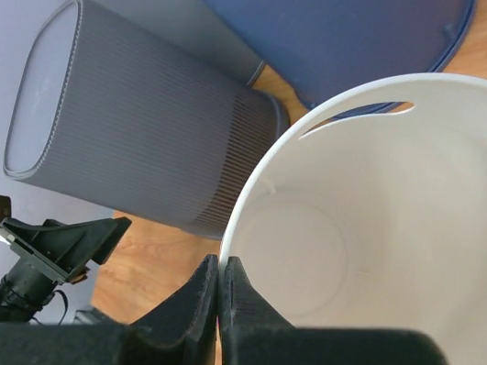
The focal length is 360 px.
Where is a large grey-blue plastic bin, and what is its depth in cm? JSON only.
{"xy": [127, 126], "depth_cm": 36.8}
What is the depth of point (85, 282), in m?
0.896
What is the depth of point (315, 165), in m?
0.182
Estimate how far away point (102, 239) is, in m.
0.420
